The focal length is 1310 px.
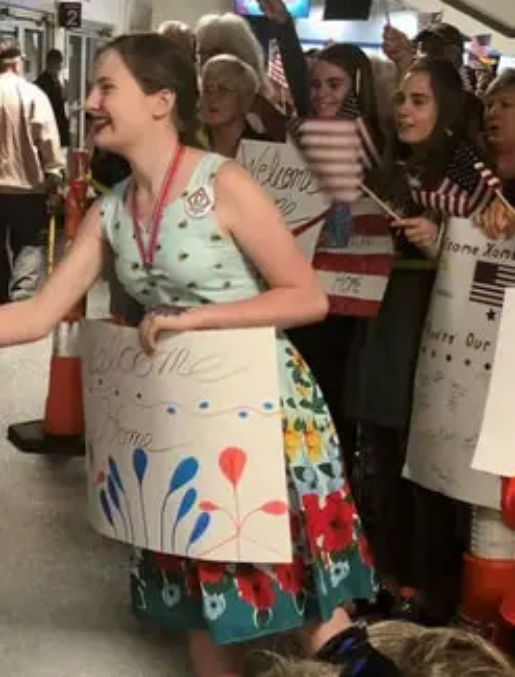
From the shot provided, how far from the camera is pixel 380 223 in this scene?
3.76 metres

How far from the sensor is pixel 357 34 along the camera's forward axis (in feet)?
67.4

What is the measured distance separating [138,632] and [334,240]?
1.27 metres

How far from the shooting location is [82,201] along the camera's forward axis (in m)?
5.19

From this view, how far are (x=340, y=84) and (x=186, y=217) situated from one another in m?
1.65

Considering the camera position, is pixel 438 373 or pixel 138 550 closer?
pixel 138 550

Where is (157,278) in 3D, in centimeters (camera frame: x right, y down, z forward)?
(-20, -12, 265)

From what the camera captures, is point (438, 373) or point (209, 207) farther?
point (438, 373)

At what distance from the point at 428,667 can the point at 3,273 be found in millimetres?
7232

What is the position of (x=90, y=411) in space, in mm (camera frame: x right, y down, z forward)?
(-359, 157, 2807)

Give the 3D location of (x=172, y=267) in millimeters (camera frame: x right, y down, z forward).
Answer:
(-171, -139, 2618)

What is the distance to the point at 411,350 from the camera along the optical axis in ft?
12.2

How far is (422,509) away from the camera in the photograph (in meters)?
3.76

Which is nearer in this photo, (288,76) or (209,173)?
(209,173)

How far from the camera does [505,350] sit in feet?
7.31

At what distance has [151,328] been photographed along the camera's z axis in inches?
102

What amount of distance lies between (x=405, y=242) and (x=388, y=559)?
3.19 feet

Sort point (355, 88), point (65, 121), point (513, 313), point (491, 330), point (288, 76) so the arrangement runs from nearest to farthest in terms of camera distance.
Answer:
point (513, 313)
point (491, 330)
point (355, 88)
point (288, 76)
point (65, 121)

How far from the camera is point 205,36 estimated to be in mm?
4662

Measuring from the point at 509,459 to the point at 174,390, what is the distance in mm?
730

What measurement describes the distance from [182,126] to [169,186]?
0.50 feet

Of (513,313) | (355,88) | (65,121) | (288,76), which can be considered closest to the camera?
(513,313)

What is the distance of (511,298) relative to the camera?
222 centimetres
